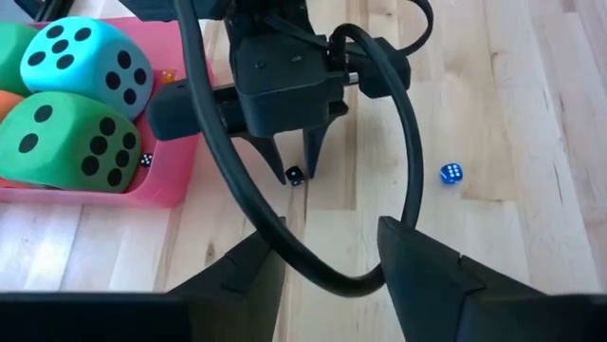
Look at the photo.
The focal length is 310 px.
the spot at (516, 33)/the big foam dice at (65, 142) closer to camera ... The big foam dice at (65, 142).
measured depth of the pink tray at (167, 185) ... 26.3 centimetres.
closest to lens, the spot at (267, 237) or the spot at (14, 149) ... The spot at (267, 237).
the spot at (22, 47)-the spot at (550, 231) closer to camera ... The spot at (550, 231).
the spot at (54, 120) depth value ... 24.7 centimetres.
